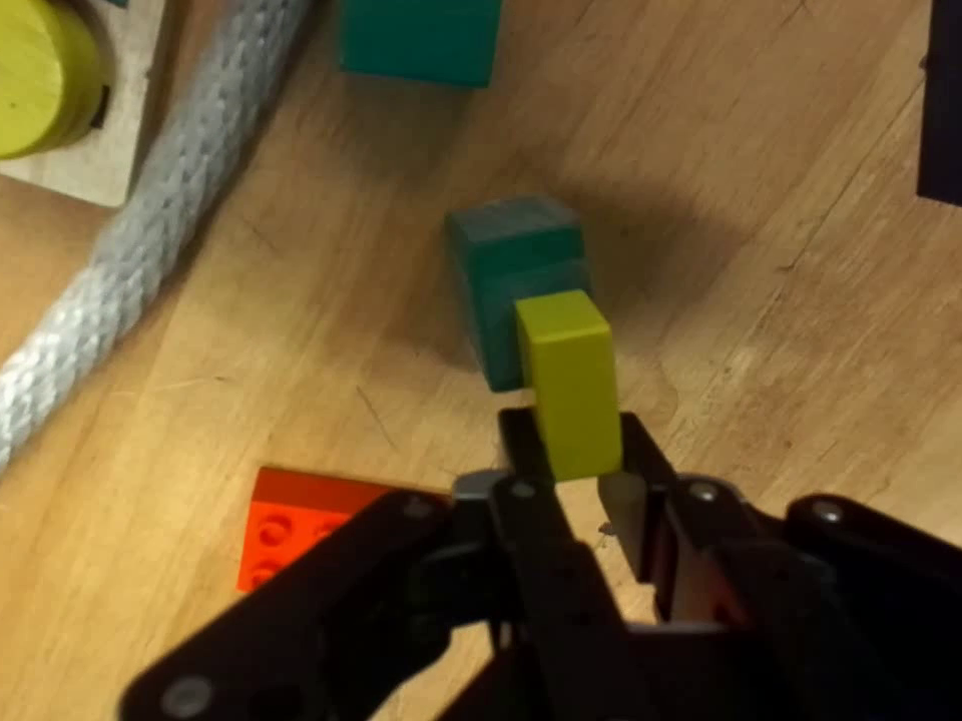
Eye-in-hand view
**The dark green block located at [411, 38] is how far from the camera? No need to be exact.**
Roughly 6 inches.

**Quick one: depth of the small yellow block located at [567, 341]? No need to be exact.**
That's 6 inches.

